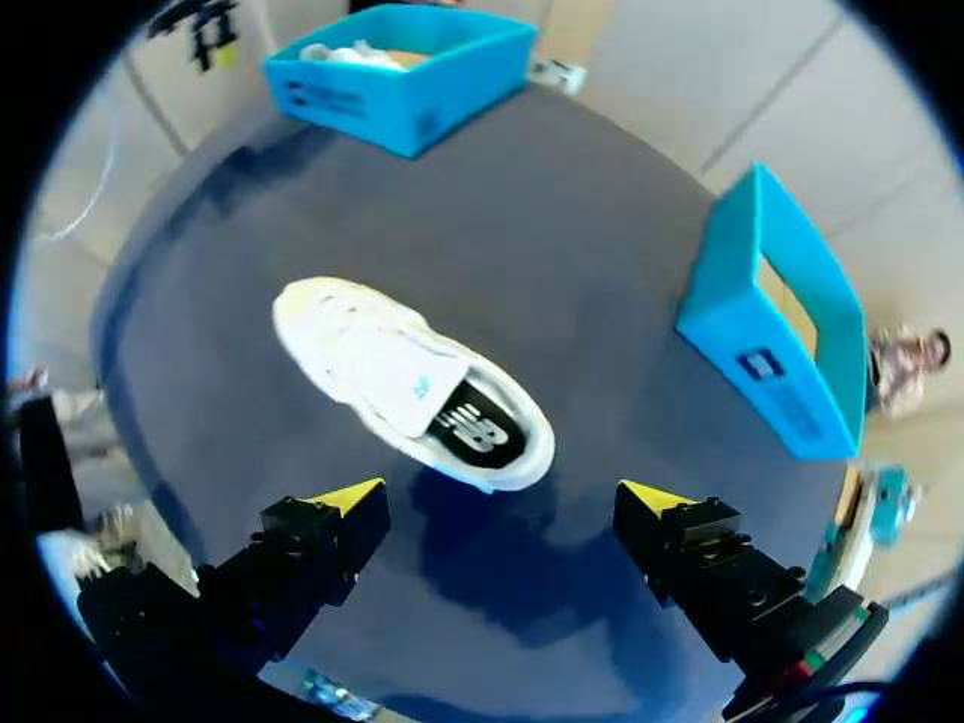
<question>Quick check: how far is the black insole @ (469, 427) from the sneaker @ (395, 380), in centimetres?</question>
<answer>7.9 centimetres</answer>
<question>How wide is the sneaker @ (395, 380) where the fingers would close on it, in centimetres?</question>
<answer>8.5 centimetres</answer>
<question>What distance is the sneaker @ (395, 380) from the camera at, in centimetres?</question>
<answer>20.6 centimetres</answer>
